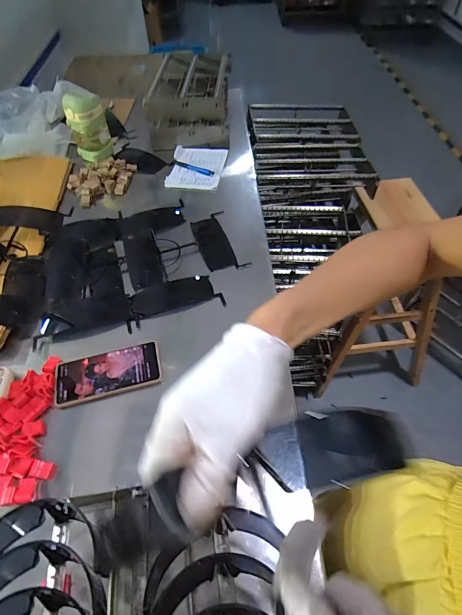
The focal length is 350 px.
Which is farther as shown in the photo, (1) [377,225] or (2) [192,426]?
(1) [377,225]

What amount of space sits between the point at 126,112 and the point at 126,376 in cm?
93.4

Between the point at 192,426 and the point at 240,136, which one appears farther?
the point at 240,136

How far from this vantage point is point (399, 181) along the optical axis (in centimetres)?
111.5

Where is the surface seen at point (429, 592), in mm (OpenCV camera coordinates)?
(170, 244, 305)

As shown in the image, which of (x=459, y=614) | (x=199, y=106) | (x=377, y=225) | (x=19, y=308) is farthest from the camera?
(x=377, y=225)

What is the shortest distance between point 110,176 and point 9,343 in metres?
0.477

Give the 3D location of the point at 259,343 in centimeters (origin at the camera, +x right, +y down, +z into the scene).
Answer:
(1.8, 2.3, 22.9)

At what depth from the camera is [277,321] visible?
0.256 m

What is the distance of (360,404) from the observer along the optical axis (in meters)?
1.343

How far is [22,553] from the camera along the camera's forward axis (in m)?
0.373

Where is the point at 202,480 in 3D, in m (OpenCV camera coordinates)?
(-0.016, 0.098, 0.201)

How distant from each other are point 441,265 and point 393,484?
0.261 m

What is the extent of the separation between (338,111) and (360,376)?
0.963 meters

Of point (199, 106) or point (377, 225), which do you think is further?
point (377, 225)

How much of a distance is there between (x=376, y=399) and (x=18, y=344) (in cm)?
122.3

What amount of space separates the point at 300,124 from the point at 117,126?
54.7 cm

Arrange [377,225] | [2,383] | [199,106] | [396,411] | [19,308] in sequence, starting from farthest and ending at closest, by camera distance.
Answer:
1. [396,411]
2. [377,225]
3. [199,106]
4. [19,308]
5. [2,383]

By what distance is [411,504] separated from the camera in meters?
0.362

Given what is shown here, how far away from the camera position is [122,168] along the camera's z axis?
89.6 centimetres

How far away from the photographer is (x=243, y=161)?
937mm

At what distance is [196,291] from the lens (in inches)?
30.01

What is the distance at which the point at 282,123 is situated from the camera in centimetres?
108.2
